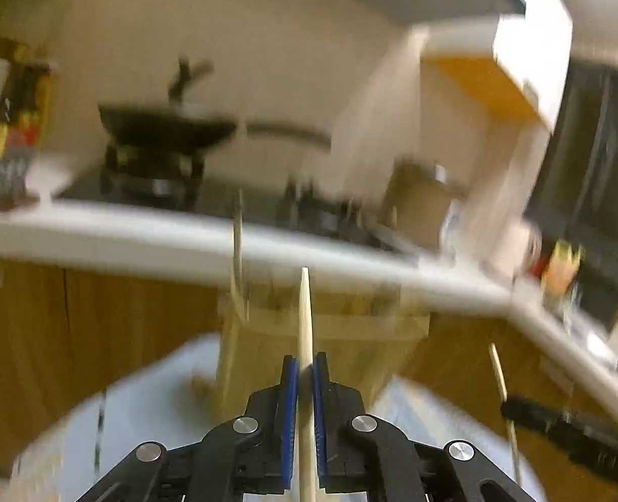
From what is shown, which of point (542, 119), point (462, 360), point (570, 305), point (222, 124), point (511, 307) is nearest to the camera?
point (222, 124)

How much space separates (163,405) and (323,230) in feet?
1.485

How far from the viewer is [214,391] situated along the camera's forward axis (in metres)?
0.281

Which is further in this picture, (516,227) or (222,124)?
(516,227)

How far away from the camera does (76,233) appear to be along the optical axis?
294 mm

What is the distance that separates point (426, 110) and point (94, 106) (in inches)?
44.94

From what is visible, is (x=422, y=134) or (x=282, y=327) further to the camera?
(x=422, y=134)

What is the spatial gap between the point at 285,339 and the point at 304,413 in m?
0.109

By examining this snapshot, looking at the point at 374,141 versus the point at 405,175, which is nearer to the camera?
the point at 405,175

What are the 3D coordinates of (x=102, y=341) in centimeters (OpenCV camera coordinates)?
(-30.9, 12.6, 37.5)

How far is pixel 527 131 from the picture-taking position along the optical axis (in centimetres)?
108.8

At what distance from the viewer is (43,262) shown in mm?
292

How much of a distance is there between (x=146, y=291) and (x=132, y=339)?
90 mm

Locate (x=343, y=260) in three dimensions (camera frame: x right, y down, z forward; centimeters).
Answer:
(5.5, 1.4, 49.9)

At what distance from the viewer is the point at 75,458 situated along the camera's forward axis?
15.9 centimetres

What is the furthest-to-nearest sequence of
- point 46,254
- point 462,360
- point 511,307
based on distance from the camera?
point 462,360 → point 511,307 → point 46,254

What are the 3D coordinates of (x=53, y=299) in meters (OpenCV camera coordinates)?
(-0.350, 0.053, 0.317)

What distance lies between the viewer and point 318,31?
32.20 inches

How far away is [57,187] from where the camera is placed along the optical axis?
1.255ft

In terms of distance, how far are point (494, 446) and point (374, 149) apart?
990 millimetres

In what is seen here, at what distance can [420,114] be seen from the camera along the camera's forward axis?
1081 millimetres

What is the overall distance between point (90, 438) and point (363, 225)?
29.76 inches

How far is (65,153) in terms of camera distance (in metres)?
0.657
